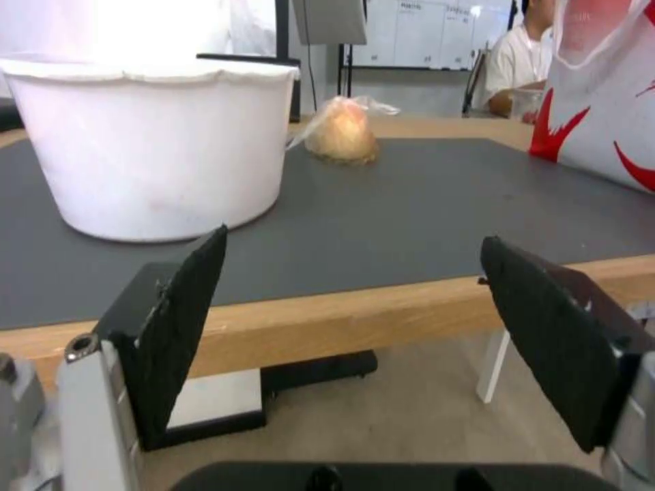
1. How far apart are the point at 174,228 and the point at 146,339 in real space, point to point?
Around 0.201m
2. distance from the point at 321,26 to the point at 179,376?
Around 2.011m
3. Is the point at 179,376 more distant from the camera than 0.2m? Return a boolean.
False
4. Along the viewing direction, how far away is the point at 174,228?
Around 0.262m
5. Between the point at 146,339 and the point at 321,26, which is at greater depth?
The point at 321,26
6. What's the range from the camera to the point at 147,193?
Around 0.244m
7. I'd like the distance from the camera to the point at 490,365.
Around 1.225m
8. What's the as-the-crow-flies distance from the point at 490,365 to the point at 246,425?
Around 0.893m
